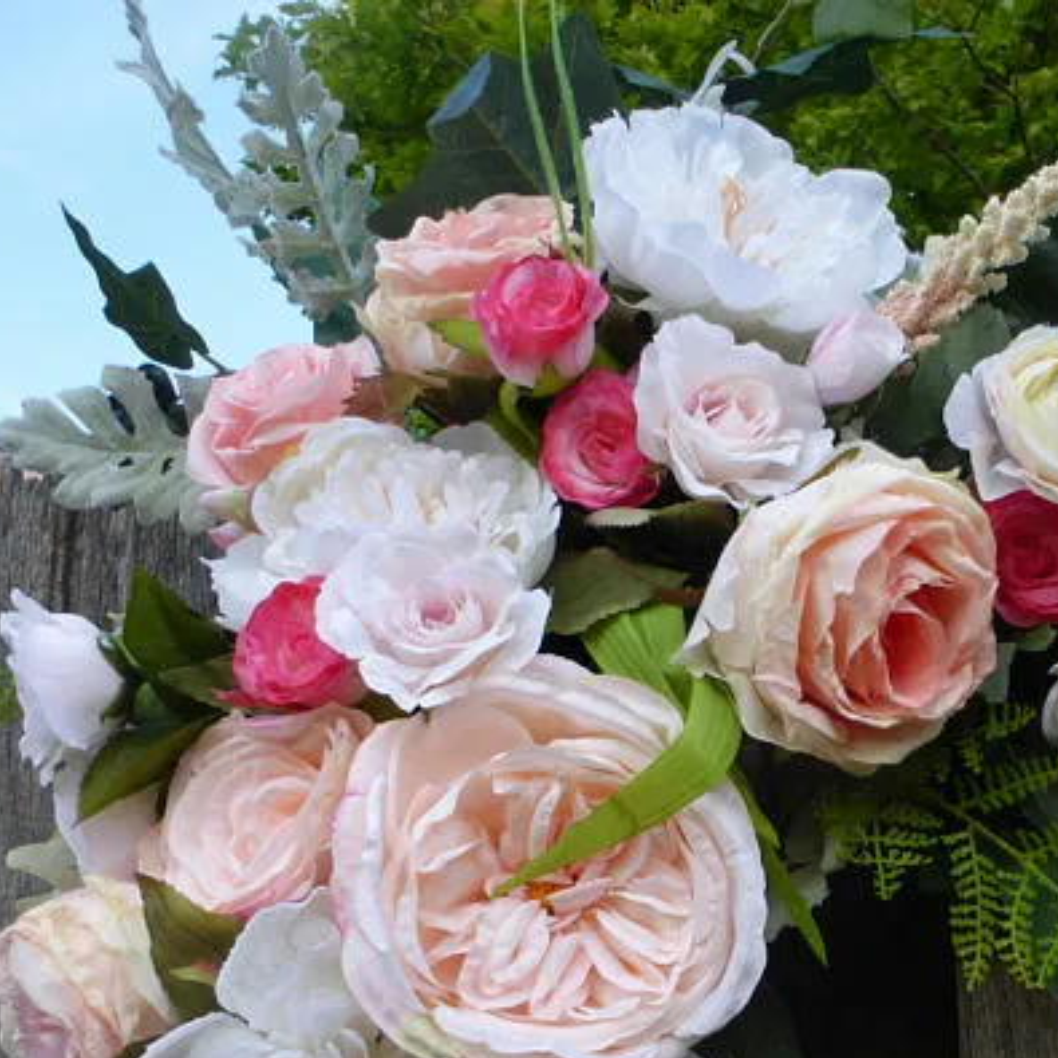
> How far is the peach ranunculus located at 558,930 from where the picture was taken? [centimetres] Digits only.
67.6
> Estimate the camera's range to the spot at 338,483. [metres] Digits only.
0.732
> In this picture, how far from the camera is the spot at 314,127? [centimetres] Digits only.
80.4
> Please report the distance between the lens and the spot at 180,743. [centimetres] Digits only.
74.5
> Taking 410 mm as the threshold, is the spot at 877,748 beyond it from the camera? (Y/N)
Y
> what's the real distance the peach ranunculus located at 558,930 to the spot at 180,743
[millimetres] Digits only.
146
